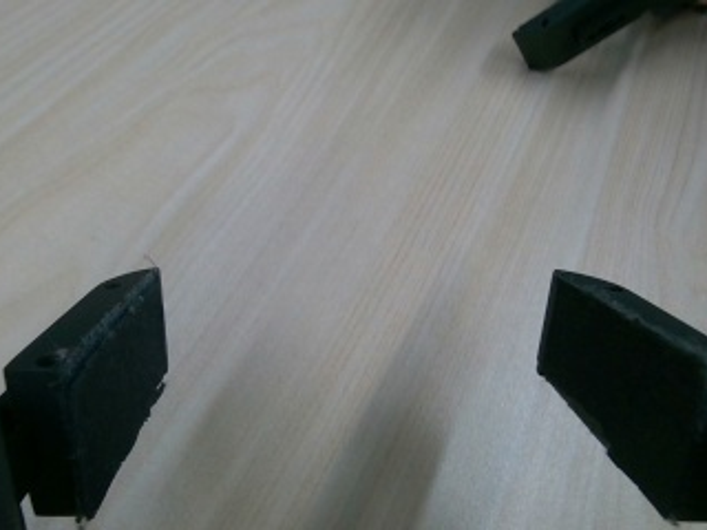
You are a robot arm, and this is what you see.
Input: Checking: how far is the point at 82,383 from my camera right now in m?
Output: 0.063
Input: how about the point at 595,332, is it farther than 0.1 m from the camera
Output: No
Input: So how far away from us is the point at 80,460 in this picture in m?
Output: 0.063
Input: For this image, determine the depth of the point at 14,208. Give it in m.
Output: 0.140
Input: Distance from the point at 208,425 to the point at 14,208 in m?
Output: 0.093
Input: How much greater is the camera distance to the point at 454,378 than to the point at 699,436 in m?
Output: 0.068
